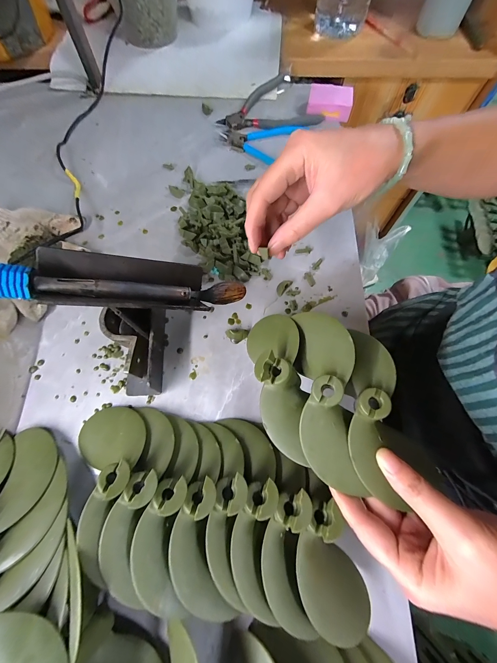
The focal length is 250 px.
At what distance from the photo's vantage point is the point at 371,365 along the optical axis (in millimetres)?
217

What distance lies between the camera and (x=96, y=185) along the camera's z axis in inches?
15.42

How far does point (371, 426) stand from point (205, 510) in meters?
0.141

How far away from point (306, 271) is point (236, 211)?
130 mm

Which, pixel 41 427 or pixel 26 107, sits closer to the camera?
pixel 41 427

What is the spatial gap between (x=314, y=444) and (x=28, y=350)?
0.334 metres

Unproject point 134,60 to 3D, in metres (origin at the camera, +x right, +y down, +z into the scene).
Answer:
(-0.223, -0.529, 0.492)

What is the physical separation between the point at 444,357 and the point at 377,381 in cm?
13.4

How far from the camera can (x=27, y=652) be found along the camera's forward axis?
0.159 m

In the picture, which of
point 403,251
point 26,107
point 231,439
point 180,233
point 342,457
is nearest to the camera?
point 342,457

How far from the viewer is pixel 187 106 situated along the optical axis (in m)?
0.464

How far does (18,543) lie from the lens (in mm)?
201

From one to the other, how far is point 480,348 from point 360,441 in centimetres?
15.1

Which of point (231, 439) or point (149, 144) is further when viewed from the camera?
point (149, 144)

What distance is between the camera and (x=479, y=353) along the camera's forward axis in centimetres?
23.1

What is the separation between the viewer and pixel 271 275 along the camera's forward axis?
0.328 meters

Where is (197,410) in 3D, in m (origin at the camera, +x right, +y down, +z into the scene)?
(-0.055, 0.085, 0.270)

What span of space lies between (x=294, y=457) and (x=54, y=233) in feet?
1.360

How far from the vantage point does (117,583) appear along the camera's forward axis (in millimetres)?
182

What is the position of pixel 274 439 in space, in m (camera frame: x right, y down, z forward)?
(0.021, 0.088, 0.204)

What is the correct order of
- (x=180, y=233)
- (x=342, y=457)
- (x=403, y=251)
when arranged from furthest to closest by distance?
(x=403, y=251) > (x=180, y=233) > (x=342, y=457)

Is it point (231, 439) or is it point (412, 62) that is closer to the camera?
point (231, 439)

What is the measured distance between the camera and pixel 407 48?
50.1cm
